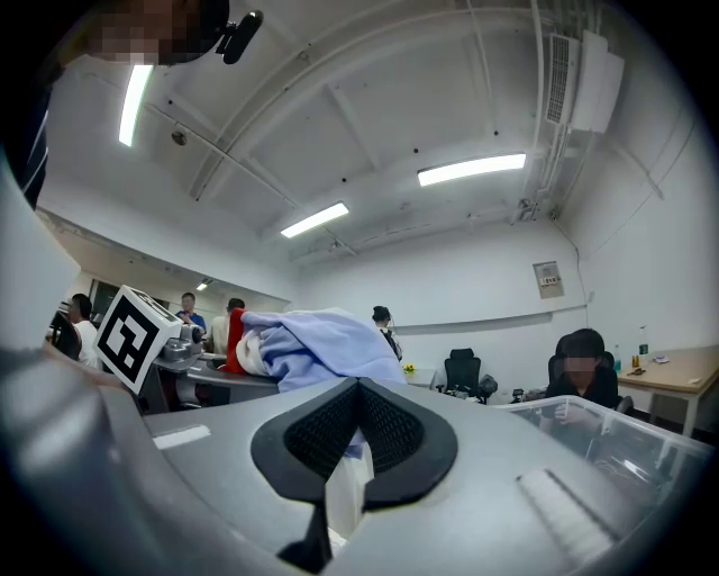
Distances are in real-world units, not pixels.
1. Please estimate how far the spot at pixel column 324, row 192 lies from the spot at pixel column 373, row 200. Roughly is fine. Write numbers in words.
Seventy-eight centimetres
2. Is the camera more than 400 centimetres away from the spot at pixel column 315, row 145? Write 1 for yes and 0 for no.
0
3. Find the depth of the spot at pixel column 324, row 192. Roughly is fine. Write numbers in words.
Two hundred thirty-eight centimetres
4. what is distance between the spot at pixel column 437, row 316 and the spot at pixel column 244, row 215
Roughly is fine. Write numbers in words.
Three hundred eighty-seven centimetres
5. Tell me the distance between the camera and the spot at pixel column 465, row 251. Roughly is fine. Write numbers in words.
Two hundred forty-five centimetres
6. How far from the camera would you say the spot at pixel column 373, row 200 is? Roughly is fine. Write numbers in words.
Two hundred forty-six centimetres
